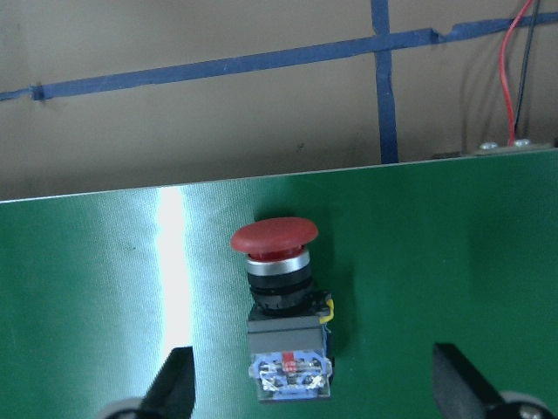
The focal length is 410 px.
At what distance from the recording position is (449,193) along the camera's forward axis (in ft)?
0.611

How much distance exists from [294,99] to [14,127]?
0.663 ft

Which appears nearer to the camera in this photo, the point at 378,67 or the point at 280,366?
the point at 280,366

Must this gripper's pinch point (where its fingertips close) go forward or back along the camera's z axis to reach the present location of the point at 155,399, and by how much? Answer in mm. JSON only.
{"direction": "back", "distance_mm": 48}

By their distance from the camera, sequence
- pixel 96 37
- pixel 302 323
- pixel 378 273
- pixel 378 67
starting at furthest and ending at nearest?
pixel 96 37
pixel 378 67
pixel 378 273
pixel 302 323

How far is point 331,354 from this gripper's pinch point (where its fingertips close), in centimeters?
4.0

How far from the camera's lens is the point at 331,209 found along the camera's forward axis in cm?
19.4

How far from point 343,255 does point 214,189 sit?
71 mm

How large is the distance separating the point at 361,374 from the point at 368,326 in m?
0.025

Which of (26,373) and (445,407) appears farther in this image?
(26,373)

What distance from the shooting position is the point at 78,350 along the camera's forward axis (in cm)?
22.1

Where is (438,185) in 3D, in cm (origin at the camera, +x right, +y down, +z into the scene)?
(7.3, -1.1, 18.6)

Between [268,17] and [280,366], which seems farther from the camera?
[268,17]

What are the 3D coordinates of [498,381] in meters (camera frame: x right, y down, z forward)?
(0.103, 0.081, 0.191)

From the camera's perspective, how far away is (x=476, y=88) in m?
0.245

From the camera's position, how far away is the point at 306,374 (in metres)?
0.179

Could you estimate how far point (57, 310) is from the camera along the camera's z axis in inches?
8.70

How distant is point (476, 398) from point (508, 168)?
111 mm

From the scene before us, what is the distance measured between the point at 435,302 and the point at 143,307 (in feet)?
0.484

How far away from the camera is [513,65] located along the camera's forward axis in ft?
0.789

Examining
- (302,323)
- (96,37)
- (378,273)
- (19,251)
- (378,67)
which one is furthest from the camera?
(96,37)

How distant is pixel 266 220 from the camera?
0.197 metres

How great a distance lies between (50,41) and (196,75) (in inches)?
4.28

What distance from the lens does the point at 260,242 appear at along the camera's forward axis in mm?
177

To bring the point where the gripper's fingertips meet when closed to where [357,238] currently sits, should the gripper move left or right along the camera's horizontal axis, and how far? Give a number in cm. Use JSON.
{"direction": "right", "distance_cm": 2.5}

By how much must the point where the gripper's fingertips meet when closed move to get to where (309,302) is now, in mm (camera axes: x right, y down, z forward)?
(1, -16, 24)

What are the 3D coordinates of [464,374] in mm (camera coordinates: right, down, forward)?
(55, 49, 122)
